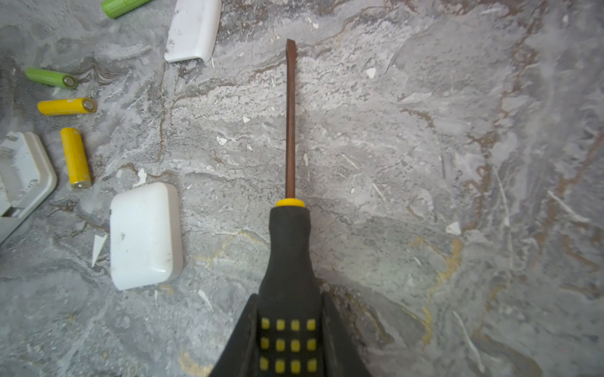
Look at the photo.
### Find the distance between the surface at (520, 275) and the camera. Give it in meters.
0.090 m.

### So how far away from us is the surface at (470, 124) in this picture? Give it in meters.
0.104 m.

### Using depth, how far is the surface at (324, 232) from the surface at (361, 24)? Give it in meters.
0.115 m.

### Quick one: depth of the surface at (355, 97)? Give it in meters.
0.118 m.

